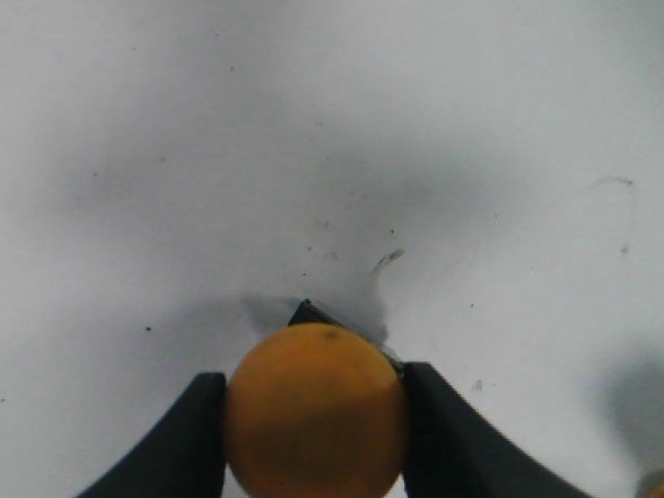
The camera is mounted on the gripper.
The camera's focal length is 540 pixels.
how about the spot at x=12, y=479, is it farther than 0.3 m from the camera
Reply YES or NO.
NO
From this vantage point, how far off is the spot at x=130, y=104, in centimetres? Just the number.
19.9
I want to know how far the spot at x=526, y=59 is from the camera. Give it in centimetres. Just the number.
18.9
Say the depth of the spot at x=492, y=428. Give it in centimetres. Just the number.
9.1
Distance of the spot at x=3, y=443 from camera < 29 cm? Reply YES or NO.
YES
